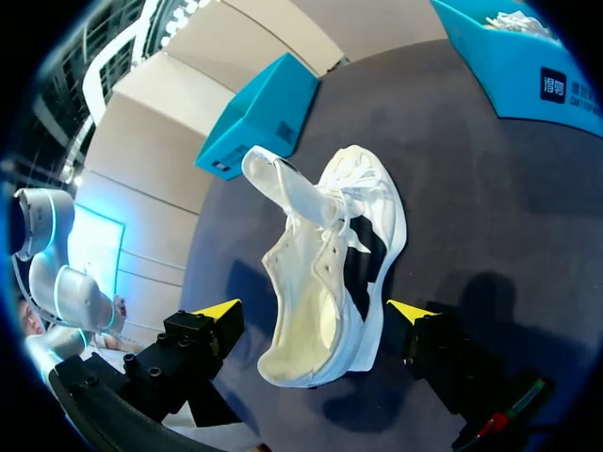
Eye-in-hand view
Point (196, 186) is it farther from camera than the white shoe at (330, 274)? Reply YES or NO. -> YES.
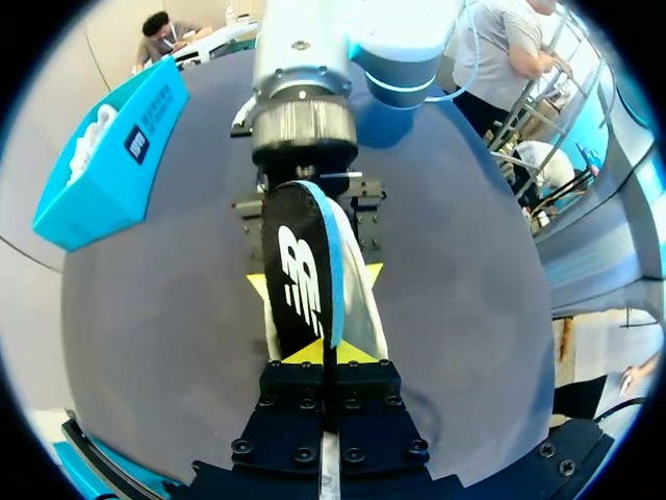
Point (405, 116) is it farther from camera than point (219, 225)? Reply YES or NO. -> YES.
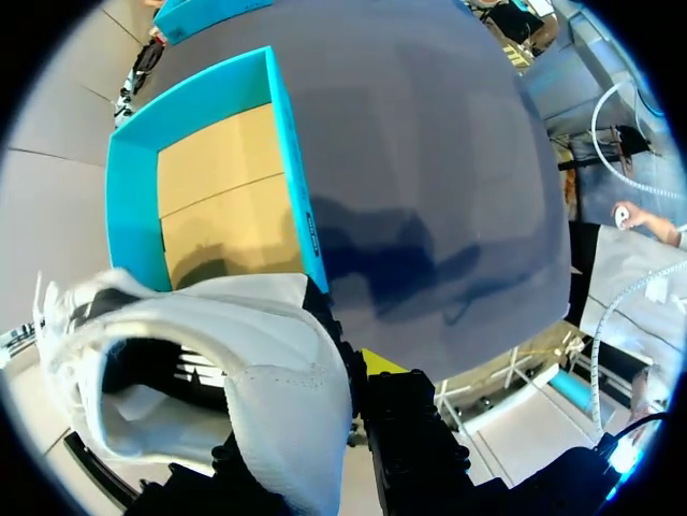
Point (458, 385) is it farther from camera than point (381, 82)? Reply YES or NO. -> YES.
